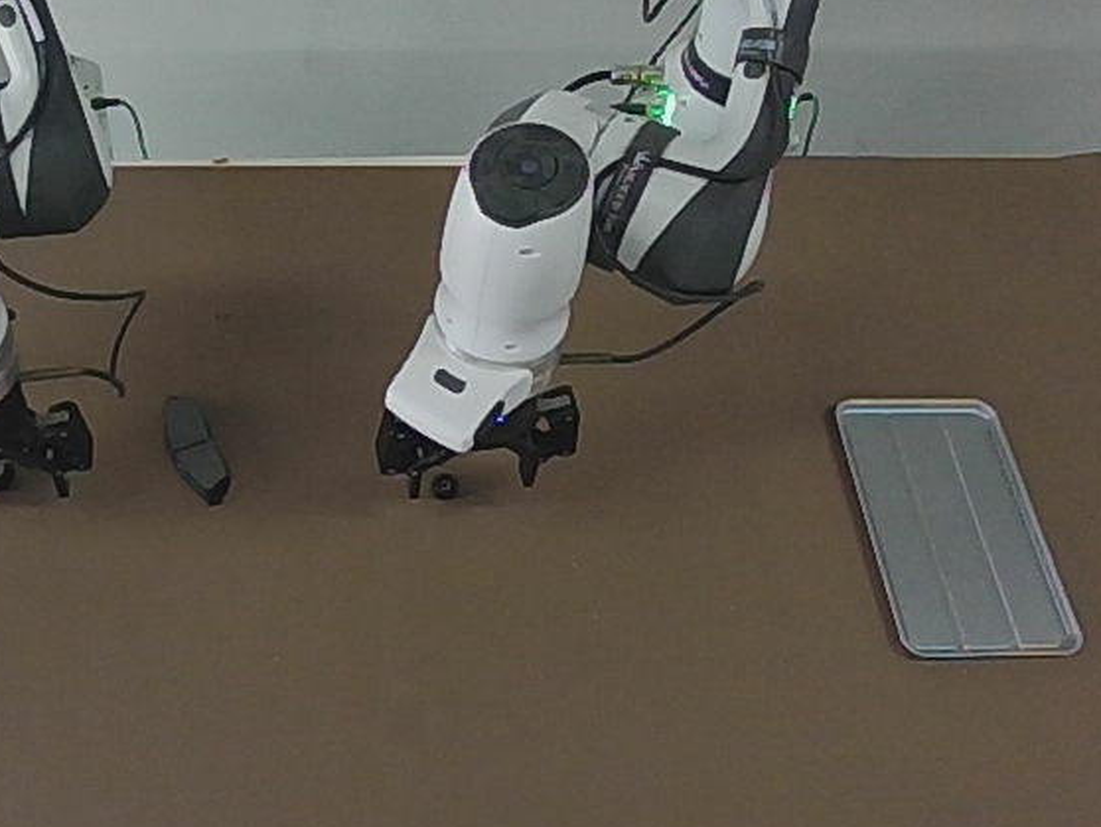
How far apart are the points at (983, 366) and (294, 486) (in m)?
0.635
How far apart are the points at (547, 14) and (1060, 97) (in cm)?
91.1
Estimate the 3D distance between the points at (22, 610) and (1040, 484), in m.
0.850
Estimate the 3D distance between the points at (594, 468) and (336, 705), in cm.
30.4
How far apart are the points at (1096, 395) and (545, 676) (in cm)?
58.3
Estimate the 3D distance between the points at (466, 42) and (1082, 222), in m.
0.979
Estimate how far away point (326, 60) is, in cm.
193.3
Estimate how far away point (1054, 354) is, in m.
1.113
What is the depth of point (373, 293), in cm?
114.6
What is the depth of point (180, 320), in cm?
112.0
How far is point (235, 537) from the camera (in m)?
0.988
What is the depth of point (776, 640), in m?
0.943
